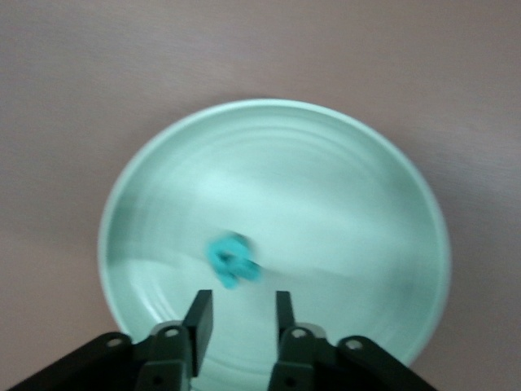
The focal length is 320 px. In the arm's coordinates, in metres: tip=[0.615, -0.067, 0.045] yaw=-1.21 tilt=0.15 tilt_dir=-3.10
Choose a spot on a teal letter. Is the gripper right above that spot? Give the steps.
Teal letter: at (232, 261)
Where the gripper would land: (249, 281)
Error right in the image ~ -0.011 m
Error up in the image ~ 0.015 m
Image right, in the arm's axes = (cos(yaw), sin(yaw)) = (cos(-1.21), sin(-1.21)) = (0.353, -0.936)
Image up, in the arm's axes = (-sin(yaw), cos(yaw)) = (0.936, 0.353)
Move = error right * image right + error up * image up = -0.011 * (0.353, -0.936) + 0.015 * (0.936, 0.353) = (0.010, 0.016) m
Target = tip + move = (0.615, -0.067) + (0.010, 0.016) = (0.625, -0.051) m
Length of the move = sqrt(0.010**2 + 0.016**2) = 0.019 m
Lined up (within 0.02 m)? 0.019 < 0.02, so yes
